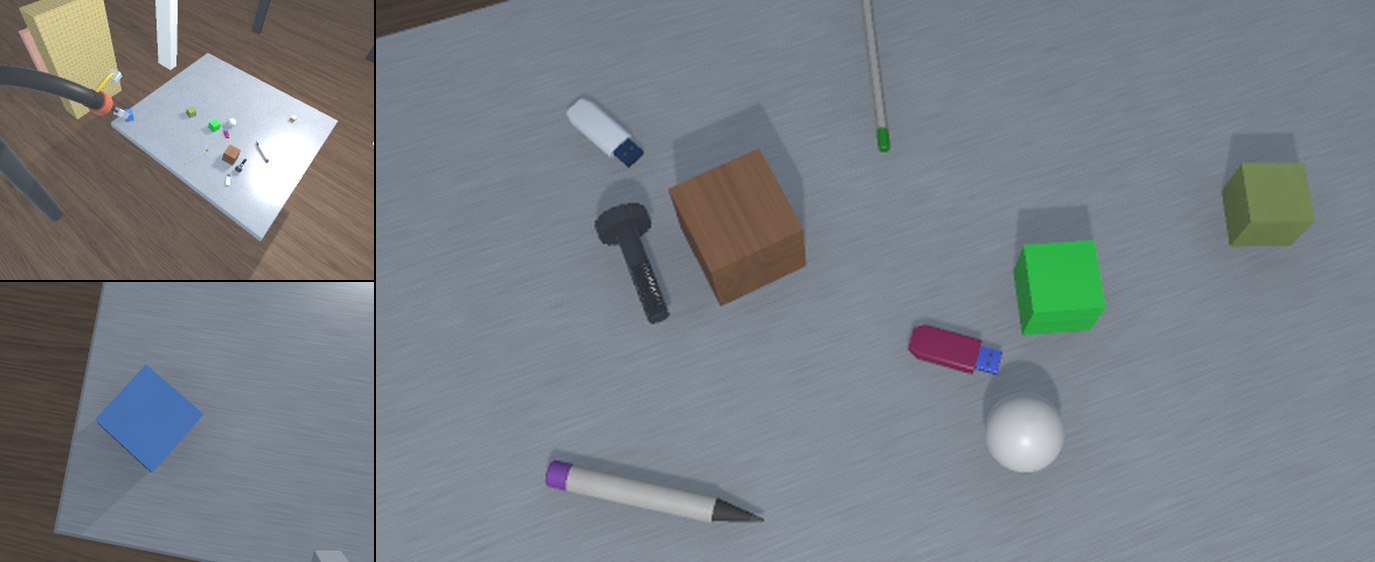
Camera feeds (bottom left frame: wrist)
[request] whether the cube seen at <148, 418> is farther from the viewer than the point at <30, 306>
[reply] nope
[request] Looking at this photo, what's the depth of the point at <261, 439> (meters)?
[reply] roughly 0.251 m
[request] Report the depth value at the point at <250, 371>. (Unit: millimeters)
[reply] roughly 255 mm
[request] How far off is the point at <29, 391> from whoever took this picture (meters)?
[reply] roughly 0.964 m
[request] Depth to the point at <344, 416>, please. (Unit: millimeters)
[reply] roughly 259 mm
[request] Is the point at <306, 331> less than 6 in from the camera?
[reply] nope
